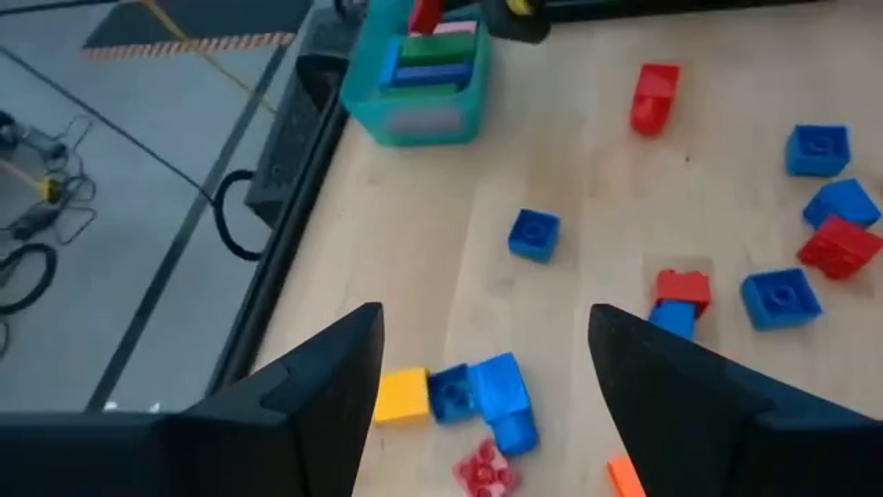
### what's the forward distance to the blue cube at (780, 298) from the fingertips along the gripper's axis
About 16.4 centimeters.

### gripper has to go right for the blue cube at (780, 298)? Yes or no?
yes

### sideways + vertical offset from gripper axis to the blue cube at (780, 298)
Right 20.6 centimeters, down 7.0 centimeters.

